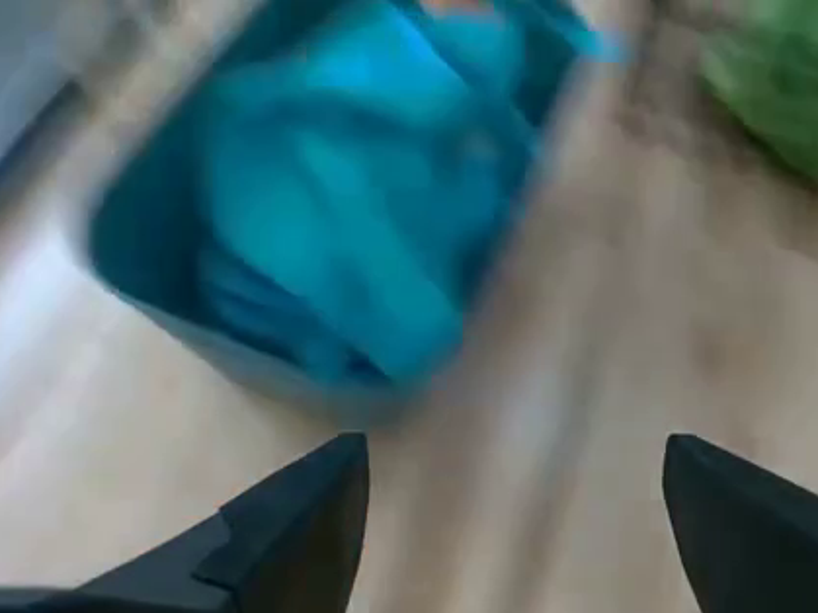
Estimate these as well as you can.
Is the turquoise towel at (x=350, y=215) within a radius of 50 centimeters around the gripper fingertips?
Yes.
